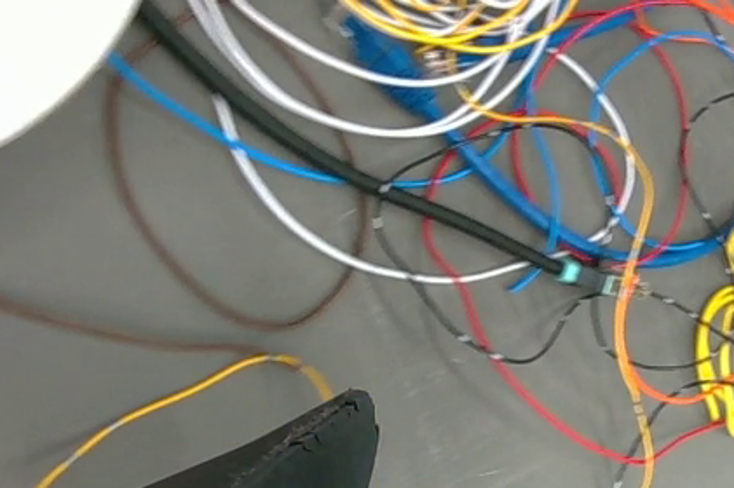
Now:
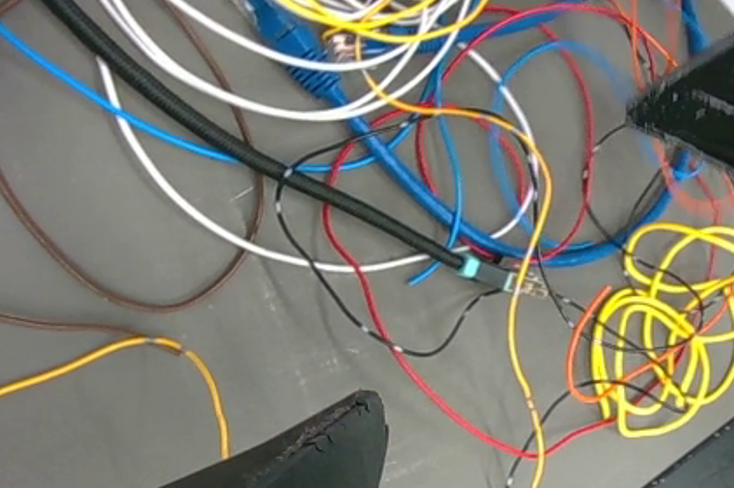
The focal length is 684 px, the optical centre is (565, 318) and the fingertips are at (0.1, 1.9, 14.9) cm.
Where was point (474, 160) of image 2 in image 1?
[570, 165]
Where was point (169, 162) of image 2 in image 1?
[282, 188]
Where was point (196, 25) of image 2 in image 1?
[300, 55]
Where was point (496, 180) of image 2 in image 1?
[592, 183]
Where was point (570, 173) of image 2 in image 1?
[670, 172]
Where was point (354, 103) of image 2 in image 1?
[449, 117]
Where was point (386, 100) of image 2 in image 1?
[479, 111]
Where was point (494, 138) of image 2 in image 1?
[589, 142]
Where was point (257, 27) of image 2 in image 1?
[355, 51]
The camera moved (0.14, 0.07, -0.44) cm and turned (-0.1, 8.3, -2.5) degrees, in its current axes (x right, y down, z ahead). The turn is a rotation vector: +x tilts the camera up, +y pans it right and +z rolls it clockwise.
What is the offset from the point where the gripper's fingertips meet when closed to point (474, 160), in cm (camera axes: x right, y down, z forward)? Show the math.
Match in image 1: (570, 165)
Lens distortion: small
Without the rotation = (570, 165) rotated by (0.1, -8.3, 2.5) degrees = (477, 161)
Shift in x = 477 - 474 = 3 px, too small to triangulate
Depth ≈ 28.2 cm
Right of the camera = (x - centre x) · depth / focal length = (474 - 565) · 28.2 / 684 = -3.8 cm
Down from the camera = (y - centre y) · depth / focal length = (160 - 318) · 28.2 / 684 = -6.5 cm
Offset = (right, down, depth) - fingertips = (-3.8, -6.5, 28.2) - (0.1, 1.9, 14.9) = (-3.9, -8.4, 13.3) cm
Is that point where the fingertips would close? no
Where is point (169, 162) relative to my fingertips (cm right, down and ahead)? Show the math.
Match in image 1: (282, 188)
Lens distortion: small
Without the rotation = (282, 188) rotated by (0.1, -8.3, 2.5) degrees = (164, 162)
Shift in x = 164 - 169 = -5 px, too small to triangulate
Depth ≈ 21.1 cm
Right of the camera ≈ -12.4 cm
Down from the camera ≈ -4.9 cm
Offset = (right, down, depth) - fingertips = (-12.4, -4.9, 21.1) - (0.1, 1.9, 14.9) = (-12.5, -6.8, 6.2) cm
Is that point where the fingertips would close? no
